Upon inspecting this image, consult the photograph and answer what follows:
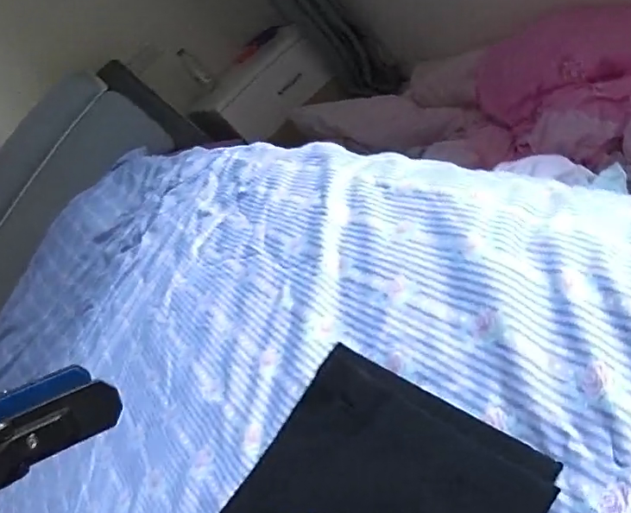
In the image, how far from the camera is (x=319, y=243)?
0.507 metres

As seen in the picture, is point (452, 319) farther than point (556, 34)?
No

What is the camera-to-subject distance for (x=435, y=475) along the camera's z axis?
264 mm

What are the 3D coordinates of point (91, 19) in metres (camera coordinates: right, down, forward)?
(-0.899, -0.927, 1.763)

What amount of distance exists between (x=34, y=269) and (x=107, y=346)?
0.771m

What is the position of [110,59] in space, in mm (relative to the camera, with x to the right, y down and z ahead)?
(-819, -777, 1842)

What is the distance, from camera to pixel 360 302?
41.4cm

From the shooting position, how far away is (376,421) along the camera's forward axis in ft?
1.036

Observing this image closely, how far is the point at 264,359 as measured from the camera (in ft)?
1.459

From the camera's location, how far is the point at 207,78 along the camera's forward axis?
1.959m

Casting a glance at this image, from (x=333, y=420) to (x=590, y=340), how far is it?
173 mm

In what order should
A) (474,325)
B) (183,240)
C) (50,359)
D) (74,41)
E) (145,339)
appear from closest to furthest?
1. (474,325)
2. (145,339)
3. (183,240)
4. (50,359)
5. (74,41)

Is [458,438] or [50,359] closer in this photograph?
[458,438]

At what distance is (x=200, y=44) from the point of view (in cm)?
196.2

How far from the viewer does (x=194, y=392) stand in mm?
491

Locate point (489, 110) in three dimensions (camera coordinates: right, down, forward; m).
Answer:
(0.401, -0.374, 1.230)

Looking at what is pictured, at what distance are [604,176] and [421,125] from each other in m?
0.681

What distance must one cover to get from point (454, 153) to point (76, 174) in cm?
112.8

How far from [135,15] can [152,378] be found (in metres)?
1.736

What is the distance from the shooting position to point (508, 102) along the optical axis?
1.133 metres

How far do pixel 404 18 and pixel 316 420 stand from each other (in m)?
1.496

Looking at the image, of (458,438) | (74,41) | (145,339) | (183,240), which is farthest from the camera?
(74,41)
